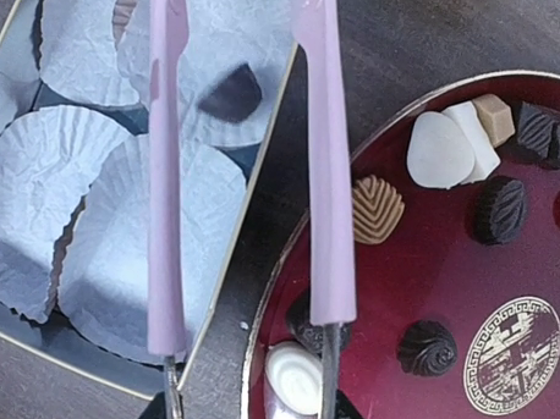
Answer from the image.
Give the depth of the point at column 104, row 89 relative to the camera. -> 0.174 meters
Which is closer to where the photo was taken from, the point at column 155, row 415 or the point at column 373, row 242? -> the point at column 155, row 415
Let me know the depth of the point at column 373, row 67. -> 0.193 meters
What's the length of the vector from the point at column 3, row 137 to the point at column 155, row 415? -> 0.146 meters
